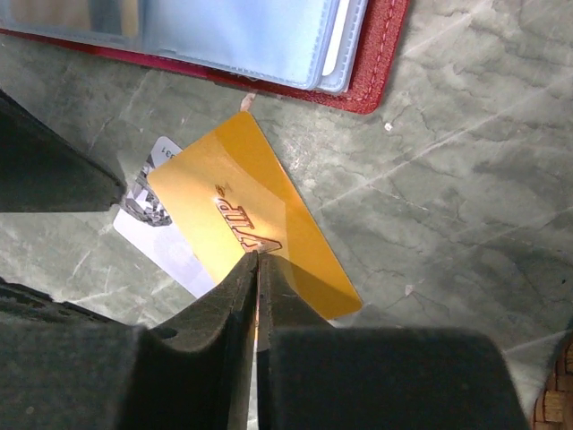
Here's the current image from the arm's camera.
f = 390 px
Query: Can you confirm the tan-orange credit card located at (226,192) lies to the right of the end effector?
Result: no
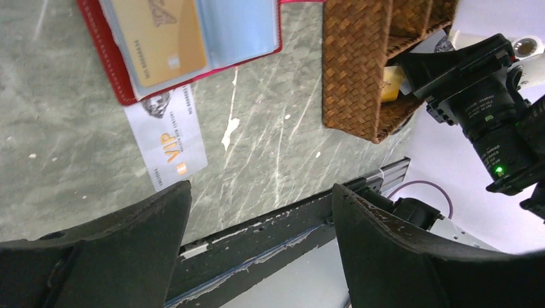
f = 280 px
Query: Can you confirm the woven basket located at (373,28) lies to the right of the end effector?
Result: yes
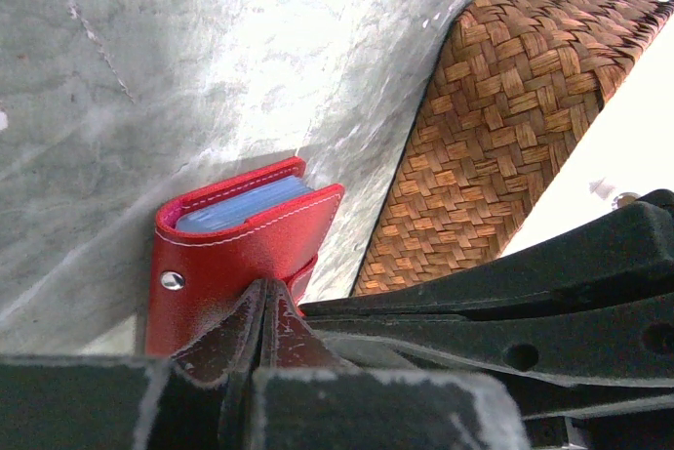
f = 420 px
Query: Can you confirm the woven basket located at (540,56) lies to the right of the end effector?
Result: yes
